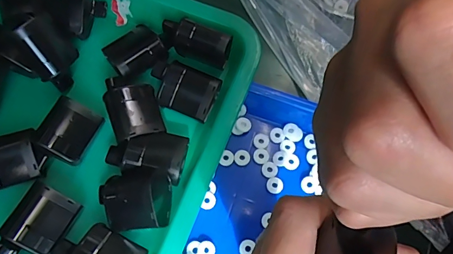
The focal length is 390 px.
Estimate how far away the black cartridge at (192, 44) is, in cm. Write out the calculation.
Edges: (162, 28), (229, 54)
True size ≈ 5.8 cm
Size in pixels = √((229 - 162)² + (54 - 28)²) = 72 px
Depth = focal length · true size / size in pixels = 390 · 5.8 / 72 = 31.4 cm
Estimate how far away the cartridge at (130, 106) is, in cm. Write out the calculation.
Edges: (110, 77), (129, 139)
True size ≈ 5.0 cm
Size in pixels = √((129 - 110)² + (139 - 77)²) = 65 px
Depth = focal length · true size / size in pixels = 390 · 5.0 / 65 = 30.0 cm
